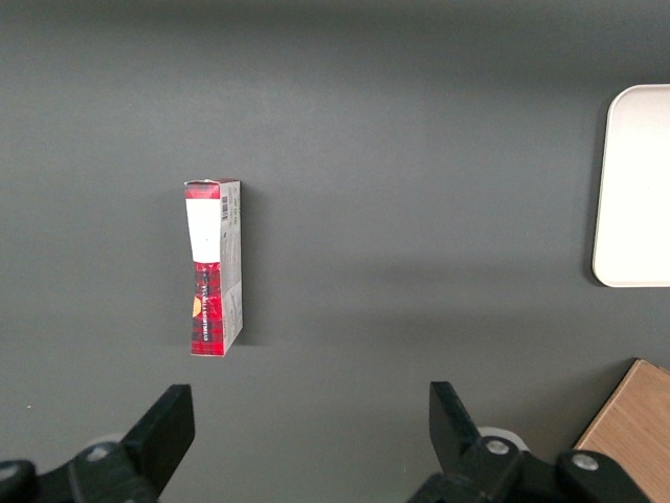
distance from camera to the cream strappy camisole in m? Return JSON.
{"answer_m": null}
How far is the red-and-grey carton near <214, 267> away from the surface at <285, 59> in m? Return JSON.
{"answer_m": 0.267}
